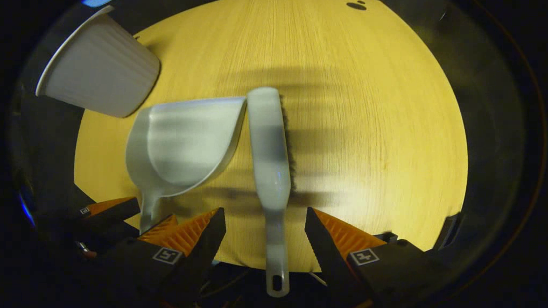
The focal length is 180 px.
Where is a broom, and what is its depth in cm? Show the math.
Position in the image: (270, 158)
Edge pixels: (257, 193), (290, 189)
Size in the image = √((290 - 257)² + (193 - 189)²) = 33 px
True size ≈ 3.2 cm
Depth = focal length × true size / size in the image = 180 × 3.2 / 33 = 17.5 cm
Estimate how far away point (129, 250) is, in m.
0.062
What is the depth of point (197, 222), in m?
0.117
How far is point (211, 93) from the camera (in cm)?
23.4
